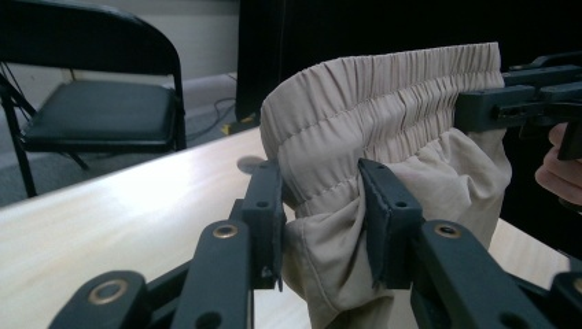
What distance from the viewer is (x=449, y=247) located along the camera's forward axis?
6.3cm

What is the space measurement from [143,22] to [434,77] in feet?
2.303

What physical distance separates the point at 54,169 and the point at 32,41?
0.778m

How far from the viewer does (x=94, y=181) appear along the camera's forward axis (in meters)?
0.386

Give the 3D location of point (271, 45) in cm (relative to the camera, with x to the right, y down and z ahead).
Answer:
(-9.8, -57.5, 143.7)

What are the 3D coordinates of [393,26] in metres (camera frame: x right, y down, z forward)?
(0.386, -0.524, 1.123)

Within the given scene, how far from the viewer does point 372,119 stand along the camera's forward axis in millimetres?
129

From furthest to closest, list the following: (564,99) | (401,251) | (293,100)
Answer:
1. (564,99)
2. (293,100)
3. (401,251)

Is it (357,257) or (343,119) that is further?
(343,119)

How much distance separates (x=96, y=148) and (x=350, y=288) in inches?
38.00

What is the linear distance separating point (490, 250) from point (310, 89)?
43.7 cm

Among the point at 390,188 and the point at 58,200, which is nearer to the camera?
the point at 390,188

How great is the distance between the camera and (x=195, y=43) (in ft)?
5.182

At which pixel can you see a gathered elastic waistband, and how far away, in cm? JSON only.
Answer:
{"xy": [385, 95], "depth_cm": 14.2}

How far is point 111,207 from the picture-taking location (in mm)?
357

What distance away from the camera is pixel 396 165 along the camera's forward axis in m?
0.133

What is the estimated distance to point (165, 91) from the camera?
110.2 cm

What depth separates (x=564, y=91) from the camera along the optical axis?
174mm
